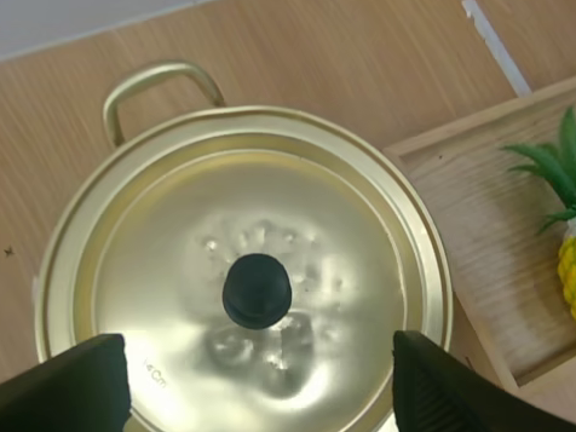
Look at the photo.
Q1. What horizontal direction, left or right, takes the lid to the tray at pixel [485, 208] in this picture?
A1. right

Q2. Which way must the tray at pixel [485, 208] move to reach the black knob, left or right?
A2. left

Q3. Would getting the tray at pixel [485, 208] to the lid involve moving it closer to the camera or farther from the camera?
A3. closer

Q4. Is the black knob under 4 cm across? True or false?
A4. true

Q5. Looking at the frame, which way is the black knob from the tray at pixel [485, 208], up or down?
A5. down

